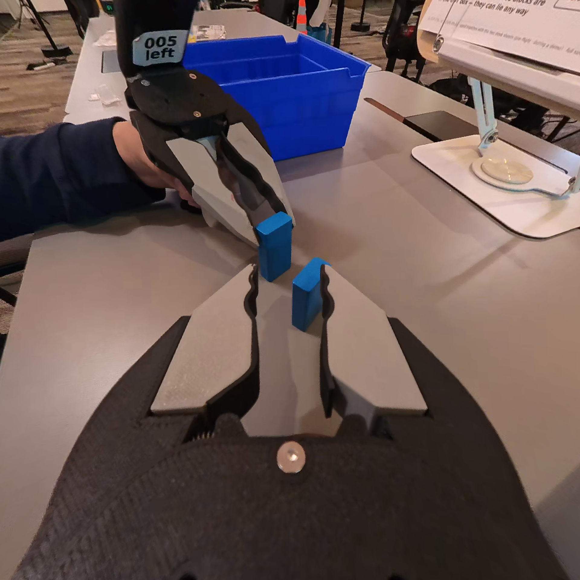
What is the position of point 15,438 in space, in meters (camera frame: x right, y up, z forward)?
(-0.181, -0.098, 0.161)

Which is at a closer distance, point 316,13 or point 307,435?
point 307,435

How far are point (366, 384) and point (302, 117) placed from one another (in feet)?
1.202

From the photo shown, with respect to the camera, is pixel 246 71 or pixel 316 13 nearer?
pixel 246 71

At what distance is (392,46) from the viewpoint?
7.095 feet

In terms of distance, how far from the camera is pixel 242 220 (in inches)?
7.40

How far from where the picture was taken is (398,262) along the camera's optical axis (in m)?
0.253

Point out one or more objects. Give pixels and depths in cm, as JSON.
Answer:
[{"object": "pale printed tag", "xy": [157, 47], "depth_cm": 17.7}, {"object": "white stand", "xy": [502, 188], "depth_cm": 32.5}, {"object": "printed instruction sheet", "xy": [502, 18], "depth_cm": 23.1}]

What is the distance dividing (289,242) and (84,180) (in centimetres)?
23.0

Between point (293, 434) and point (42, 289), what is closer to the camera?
point (293, 434)

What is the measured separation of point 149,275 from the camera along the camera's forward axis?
0.242 metres

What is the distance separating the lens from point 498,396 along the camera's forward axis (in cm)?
17.7

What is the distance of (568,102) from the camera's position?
0.193 m

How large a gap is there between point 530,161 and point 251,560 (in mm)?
540

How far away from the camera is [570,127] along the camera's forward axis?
202.9 centimetres

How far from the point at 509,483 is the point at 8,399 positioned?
0.280m

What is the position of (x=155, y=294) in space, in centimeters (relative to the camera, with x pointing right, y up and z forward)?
(-12.6, -0.4, 22.9)

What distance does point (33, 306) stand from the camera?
0.722ft
